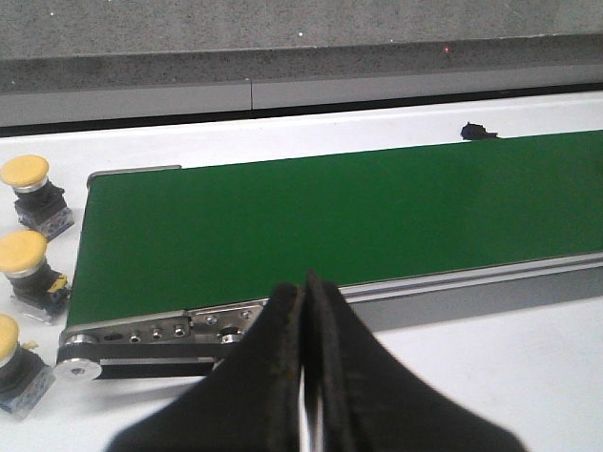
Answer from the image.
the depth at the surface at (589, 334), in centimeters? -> Looks like 40.2 centimeters.
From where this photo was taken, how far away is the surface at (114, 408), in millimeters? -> 345 millimeters or so.
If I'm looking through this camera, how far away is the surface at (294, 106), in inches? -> It's about 23.7 inches away.
